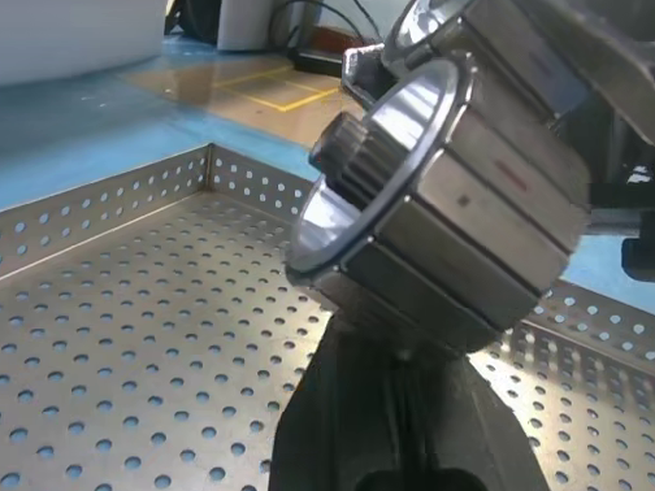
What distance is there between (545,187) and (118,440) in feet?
0.626

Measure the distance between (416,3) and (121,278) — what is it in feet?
0.818

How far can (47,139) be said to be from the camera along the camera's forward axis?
1.437 ft

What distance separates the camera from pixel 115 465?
184 millimetres

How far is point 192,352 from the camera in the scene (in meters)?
0.247

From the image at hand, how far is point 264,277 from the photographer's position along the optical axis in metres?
0.320

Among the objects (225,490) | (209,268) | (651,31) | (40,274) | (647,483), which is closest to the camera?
(651,31)

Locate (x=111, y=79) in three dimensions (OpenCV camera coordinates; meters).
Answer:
(-0.266, -0.204, 0.628)

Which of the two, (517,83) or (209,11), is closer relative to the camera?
(517,83)

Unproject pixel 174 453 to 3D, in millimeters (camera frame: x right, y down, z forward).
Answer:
(-60, 82, 195)

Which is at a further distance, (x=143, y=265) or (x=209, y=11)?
(x=209, y=11)

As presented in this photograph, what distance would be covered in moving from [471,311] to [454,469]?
19 mm

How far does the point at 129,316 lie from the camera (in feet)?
0.853

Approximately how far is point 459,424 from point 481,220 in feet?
0.088

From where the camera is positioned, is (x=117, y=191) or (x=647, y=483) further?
(x=117, y=191)

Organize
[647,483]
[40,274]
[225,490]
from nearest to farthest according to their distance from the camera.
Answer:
[225,490], [647,483], [40,274]

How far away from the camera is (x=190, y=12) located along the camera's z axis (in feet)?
2.943

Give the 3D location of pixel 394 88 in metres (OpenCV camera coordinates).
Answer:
(0.010, -0.022, 0.074)

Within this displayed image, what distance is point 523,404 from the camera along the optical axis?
0.265 meters

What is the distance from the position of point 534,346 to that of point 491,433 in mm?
276

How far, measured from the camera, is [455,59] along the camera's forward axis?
6.4cm

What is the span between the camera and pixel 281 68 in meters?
0.911
